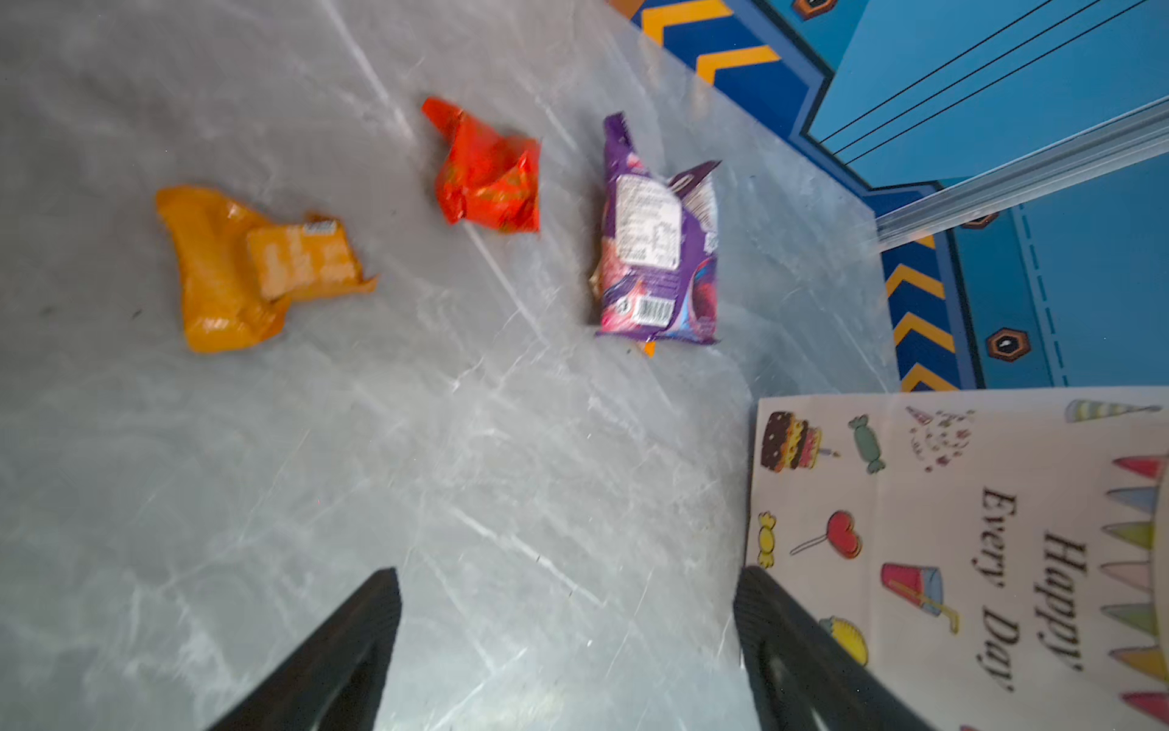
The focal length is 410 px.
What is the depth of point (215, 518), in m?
0.18
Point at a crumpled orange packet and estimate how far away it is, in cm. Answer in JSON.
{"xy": [253, 265], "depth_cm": 18.8}
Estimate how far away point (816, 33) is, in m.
0.43
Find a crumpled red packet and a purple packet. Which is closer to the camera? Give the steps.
Crumpled red packet: pixel (491, 174), depth ≈ 24.9 cm
Purple packet: pixel (652, 253), depth ≈ 29.4 cm
Comparison: 24.9 < 29.4
Closer: crumpled red packet
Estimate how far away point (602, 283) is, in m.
0.30
